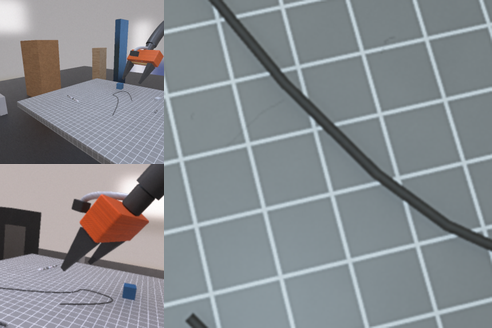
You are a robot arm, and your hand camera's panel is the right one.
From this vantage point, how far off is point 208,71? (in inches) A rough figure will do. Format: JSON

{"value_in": 9}

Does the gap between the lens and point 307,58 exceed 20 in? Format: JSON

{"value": false}

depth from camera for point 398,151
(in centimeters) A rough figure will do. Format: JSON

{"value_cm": 22}

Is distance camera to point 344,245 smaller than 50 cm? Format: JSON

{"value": true}

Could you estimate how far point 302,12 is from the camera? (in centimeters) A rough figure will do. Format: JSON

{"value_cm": 23}

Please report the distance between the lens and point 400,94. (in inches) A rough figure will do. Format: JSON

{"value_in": 9}

